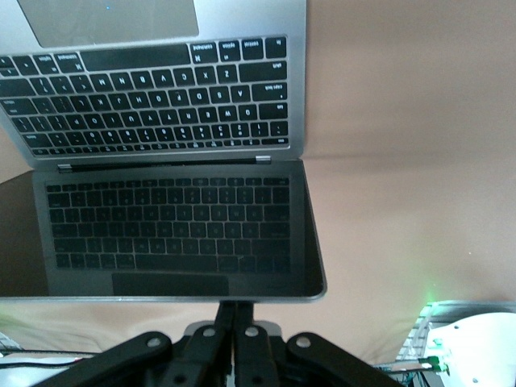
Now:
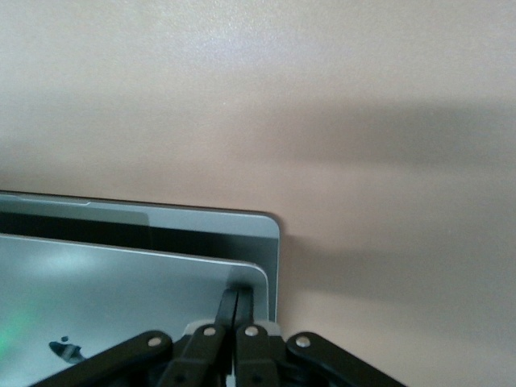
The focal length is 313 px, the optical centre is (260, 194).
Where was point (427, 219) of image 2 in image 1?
out of view
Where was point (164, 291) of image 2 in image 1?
out of view
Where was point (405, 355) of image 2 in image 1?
[417, 37]
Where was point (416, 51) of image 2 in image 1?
out of view
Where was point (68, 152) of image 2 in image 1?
out of view
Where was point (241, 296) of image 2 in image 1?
on the gripper
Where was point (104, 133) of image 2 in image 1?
out of view
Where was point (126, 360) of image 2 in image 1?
on the gripper
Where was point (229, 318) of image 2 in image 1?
on the gripper
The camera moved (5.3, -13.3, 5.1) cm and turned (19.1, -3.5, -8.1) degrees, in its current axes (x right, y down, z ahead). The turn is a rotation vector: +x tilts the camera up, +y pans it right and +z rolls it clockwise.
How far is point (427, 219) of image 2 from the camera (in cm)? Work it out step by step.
Match in image 1: out of view, so can't triangulate
Depth: about 18.1 cm
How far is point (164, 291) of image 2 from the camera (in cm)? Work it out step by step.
Match in image 1: out of view, so can't triangulate
Depth: about 17.2 cm
